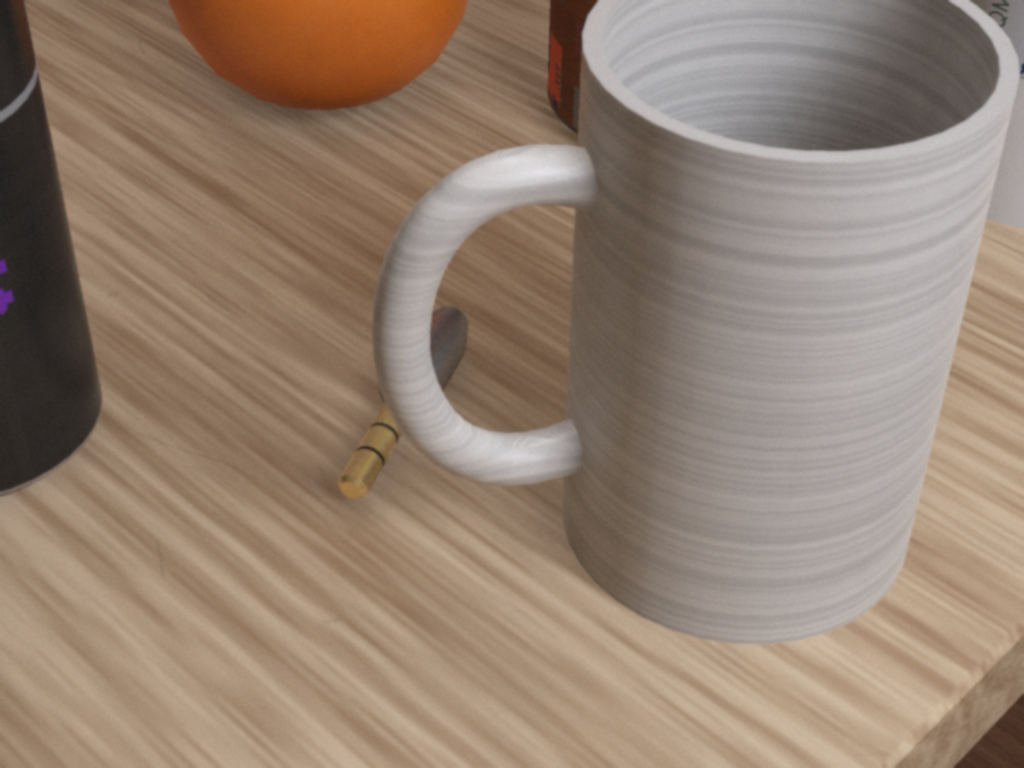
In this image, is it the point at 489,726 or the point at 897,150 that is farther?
the point at 489,726

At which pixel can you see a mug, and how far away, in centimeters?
[735, 298], 25.5 centimeters

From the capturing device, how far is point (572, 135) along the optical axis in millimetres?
439

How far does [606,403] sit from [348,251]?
0.424ft

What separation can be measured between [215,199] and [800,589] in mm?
192

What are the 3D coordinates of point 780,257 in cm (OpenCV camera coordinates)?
(4.0, -1.9, 24.8)

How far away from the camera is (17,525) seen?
0.326m

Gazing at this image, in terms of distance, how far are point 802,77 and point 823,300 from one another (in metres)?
0.065

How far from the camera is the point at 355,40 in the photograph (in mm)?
407

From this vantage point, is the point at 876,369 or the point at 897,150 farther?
the point at 876,369

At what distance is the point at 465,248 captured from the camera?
0.400 metres

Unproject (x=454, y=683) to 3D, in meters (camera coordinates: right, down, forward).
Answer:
(-0.010, 0.054, 0.297)

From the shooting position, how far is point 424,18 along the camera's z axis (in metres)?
0.415

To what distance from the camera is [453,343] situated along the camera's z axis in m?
0.356

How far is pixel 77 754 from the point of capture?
284mm

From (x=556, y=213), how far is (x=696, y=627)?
0.140 meters

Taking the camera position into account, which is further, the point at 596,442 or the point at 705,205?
the point at 596,442

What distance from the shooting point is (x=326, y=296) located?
1.261 ft
